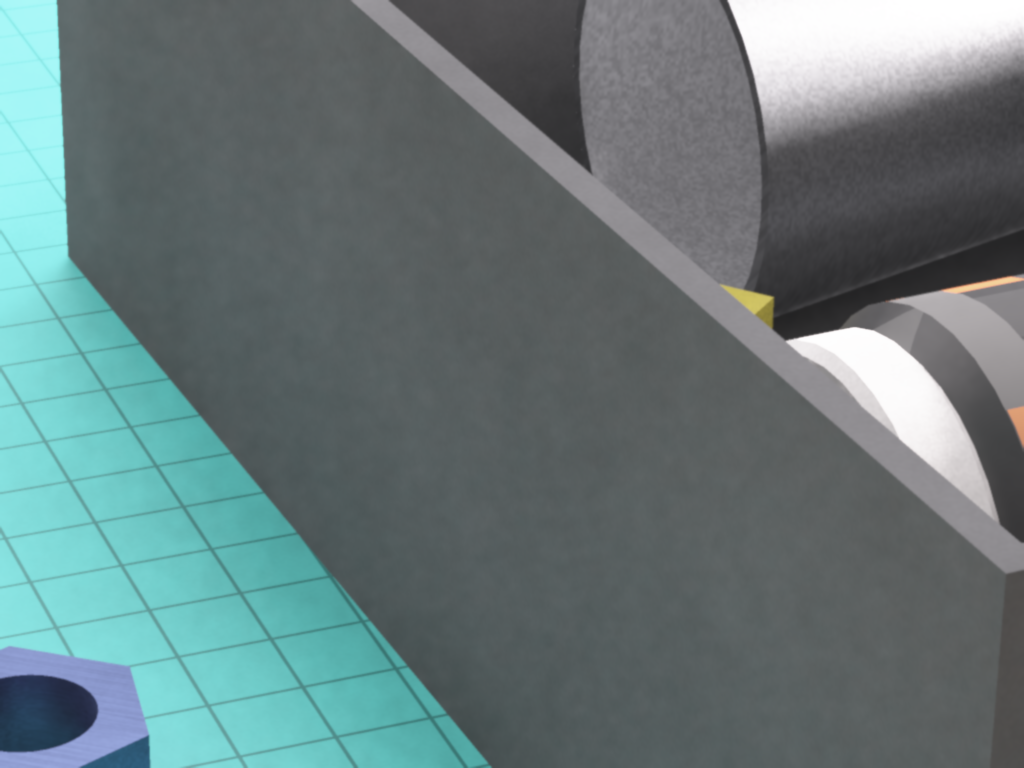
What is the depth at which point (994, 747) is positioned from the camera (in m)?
0.488

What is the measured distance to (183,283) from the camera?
2.505ft

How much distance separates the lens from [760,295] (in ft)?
2.421

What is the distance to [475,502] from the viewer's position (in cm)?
63.8

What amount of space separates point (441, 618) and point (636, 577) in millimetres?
88

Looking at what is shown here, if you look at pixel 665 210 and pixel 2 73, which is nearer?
pixel 665 210

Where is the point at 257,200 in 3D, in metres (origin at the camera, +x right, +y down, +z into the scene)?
(-0.048, -0.035, 0.713)

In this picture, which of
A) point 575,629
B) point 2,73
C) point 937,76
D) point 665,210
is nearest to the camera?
point 575,629

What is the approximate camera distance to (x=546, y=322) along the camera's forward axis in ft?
1.956

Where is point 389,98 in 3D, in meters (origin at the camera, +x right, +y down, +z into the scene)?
(-0.021, -0.048, 0.641)

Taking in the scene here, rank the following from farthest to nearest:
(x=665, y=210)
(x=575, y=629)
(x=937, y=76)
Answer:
(x=665, y=210) → (x=937, y=76) → (x=575, y=629)

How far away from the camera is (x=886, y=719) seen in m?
0.513

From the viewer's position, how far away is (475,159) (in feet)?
2.003

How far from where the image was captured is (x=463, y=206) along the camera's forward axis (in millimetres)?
619

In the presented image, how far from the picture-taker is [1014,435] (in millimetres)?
604

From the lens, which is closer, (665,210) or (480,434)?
(480,434)

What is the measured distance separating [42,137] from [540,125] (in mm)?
121

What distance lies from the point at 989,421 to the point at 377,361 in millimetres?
119

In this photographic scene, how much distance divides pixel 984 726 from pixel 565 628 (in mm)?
134

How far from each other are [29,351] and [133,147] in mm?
51

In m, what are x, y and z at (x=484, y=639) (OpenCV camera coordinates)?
(-0.005, 0.044, 0.646)

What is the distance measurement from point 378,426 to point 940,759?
196mm
